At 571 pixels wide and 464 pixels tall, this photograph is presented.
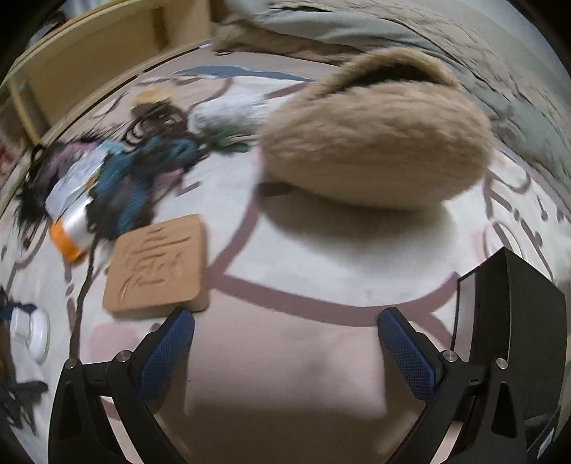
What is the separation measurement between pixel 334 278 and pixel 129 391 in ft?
0.38

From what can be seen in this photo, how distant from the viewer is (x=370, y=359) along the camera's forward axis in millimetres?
100

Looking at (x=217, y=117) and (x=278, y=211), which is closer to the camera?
(x=278, y=211)

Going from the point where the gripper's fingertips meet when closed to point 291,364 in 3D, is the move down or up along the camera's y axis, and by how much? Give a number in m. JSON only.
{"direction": "down", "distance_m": 0.022}

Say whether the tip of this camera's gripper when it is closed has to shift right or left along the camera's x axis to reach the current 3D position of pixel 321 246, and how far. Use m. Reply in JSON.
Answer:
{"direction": "right", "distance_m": 0.019}

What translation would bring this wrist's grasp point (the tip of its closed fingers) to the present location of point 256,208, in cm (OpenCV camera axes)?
(-2.3, -6.4, 2.3)

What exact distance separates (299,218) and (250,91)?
0.665 feet

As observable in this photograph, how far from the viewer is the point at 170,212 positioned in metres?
0.16

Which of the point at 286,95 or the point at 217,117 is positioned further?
the point at 286,95

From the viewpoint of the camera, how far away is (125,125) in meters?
0.22

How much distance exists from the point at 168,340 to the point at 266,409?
0.06m

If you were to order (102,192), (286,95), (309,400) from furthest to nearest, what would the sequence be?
1. (286,95)
2. (102,192)
3. (309,400)

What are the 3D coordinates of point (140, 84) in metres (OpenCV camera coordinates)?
(-0.281, -0.311, 0.264)

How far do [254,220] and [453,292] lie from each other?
0.14 metres

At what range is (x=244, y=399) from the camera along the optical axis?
0.09 m

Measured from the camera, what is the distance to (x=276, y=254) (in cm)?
13.3

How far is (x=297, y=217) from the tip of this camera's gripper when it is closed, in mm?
60

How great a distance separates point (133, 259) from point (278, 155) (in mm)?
109

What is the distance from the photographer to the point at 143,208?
144 mm

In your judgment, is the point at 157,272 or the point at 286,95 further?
the point at 286,95

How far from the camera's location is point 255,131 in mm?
182

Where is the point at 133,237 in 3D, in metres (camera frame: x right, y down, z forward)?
(-0.107, -0.007, 0.127)

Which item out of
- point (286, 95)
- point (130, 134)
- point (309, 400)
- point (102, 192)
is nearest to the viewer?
point (309, 400)

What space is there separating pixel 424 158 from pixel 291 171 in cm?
6.7

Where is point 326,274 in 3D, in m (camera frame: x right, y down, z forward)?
(0.022, 0.015, 0.126)

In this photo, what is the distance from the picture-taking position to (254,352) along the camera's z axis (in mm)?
104

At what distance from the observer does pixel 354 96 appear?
69 mm
